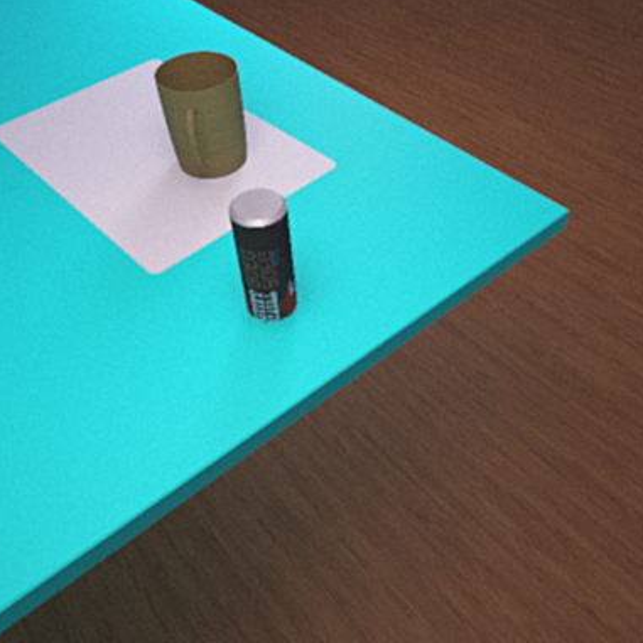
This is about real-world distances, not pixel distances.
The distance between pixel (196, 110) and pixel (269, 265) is 26.3 cm.
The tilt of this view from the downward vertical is 42 degrees.
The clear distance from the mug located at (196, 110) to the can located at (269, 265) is 18.5 cm.
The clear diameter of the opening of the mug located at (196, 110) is 9.6 cm.
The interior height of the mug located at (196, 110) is 12.0 cm.
